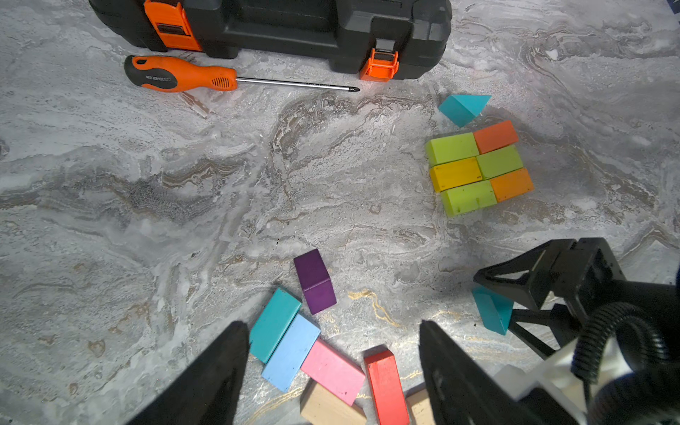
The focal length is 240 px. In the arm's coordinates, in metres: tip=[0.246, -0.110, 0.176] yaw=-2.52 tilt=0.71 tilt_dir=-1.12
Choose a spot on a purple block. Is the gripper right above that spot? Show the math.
Purple block: pixel (312, 273)
Where the gripper would land: (314, 290)
Gap right in the image ≈ -0.002 m
Gap up in the image ≈ 0.015 m
Image right, in the arm's axes = (cos(yaw), sin(yaw)) = (cos(-2.52), sin(-2.52)) = (-0.813, -0.582)
Image up, in the arm's axes = (-sin(yaw), cos(yaw)) = (0.582, -0.813)
Move = gap right × image right + gap up × image up = -0.002 × (-0.813, -0.582) + 0.015 × (0.582, -0.813) = (0.010, -0.011) m
Target = tip + move = (0.246, -0.110) + (0.010, -0.011) = (0.256, -0.121) m
Length of the move = √(0.010² + (-0.011)²) = 0.015 m
Lined up (within 0.02 m)? 0.015 < 0.02, so yes
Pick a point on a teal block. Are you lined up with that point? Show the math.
Teal block: pixel (277, 316)
Where the gripper would land: (314, 290)
Gap right in the image ≈ -0.035 m
Gap up in the image ≈ -0.024 m
Image right, in the arm's axes = (cos(yaw), sin(yaw)) = (cos(-2.52), sin(-2.52)) = (-0.813, -0.582)
Image up, in the arm's axes = (-sin(yaw), cos(yaw)) = (0.582, -0.813)
Move = gap right × image right + gap up × image up = -0.035 × (-0.813, -0.582) + (-0.024) × (0.582, -0.813) = (0.014, 0.040) m
Target = tip + move = (0.246, -0.110) + (0.014, 0.040) = (0.260, -0.070) m
Length of the move = √(0.014² + 0.040²) = 0.042 m
Lined up (within 0.02 m)? 0.042 ≥ 0.02, so no
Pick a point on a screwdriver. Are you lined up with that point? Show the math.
Screwdriver: pixel (168, 74)
Where the gripper would land: (314, 290)
Gap right in the image ≈ -0.158 m
Gap up in the image ≈ 0.207 m
Image right, in the arm's axes = (cos(yaw), sin(yaw)) = (cos(-2.52), sin(-2.52)) = (-0.813, -0.582)
Image up, in the arm's axes = (-sin(yaw), cos(yaw)) = (0.582, -0.813)
Move = gap right × image right + gap up × image up = -0.158 × (-0.813, -0.582) + 0.207 × (0.582, -0.813) = (0.249, -0.076) m
Target = tip + move = (0.246, -0.110) + (0.249, -0.076) = (0.495, -0.186) m
Length of the move = √(0.249² + (-0.076)²) = 0.260 m
Lined up (within 0.02 m)? 0.260 ≥ 0.02, so no
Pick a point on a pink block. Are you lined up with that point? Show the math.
Pink block: pixel (341, 377)
Where the gripper would land: (314, 290)
Gap right in the image ≈ 0.028 m
Gap up in the image ≈ -0.078 m
Image right, in the arm's axes = (cos(yaw), sin(yaw)) = (cos(-2.52), sin(-2.52)) = (-0.813, -0.582)
Image up, in the arm's axes = (-sin(yaw), cos(yaw)) = (0.582, -0.813)
Move = gap right × image right + gap up × image up = 0.028 × (-0.813, -0.582) + (-0.078) × (0.582, -0.813) = (-0.068, 0.047) m
Target = tip + move = (0.246, -0.110) + (-0.068, 0.047) = (0.178, -0.063) m
Length of the move = √((-0.068)² + 0.047²) = 0.083 m
Lined up (within 0.02 m)? 0.083 ≥ 0.02, so no
